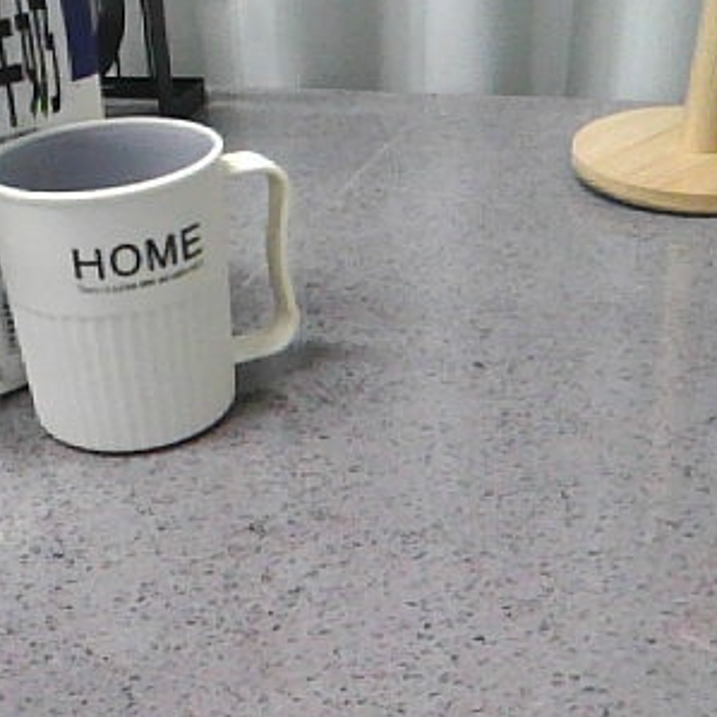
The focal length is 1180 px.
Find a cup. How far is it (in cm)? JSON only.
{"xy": [109, 212], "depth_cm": 36.4}
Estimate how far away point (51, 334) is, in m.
0.398
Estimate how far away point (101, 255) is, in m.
0.373
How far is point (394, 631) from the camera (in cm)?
33.5
